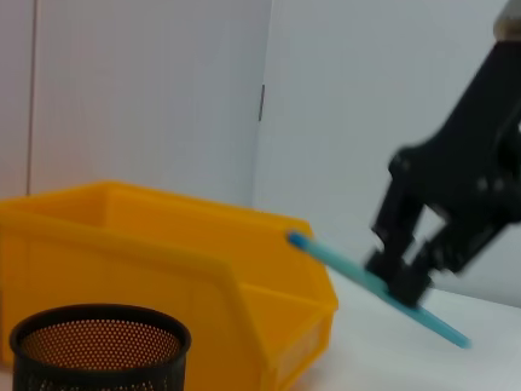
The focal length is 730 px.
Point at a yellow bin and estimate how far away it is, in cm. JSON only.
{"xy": [214, 265], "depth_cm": 44.9}
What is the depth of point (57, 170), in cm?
56.6
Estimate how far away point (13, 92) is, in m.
0.505
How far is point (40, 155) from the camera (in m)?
0.544
